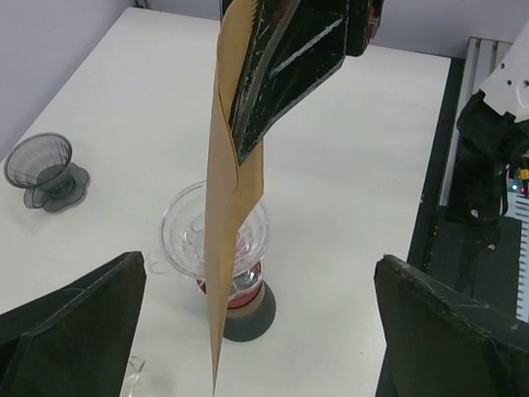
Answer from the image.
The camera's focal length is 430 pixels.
How far do the fingertips need to slide left or right to match up with the paper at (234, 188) (centimeters)?
left by 0.8 centimeters

Tell me whether the jaws would still fall short of the paper once pushed 3.7 centimeters along their axis. Write 1 for yes and 0 for no.
0

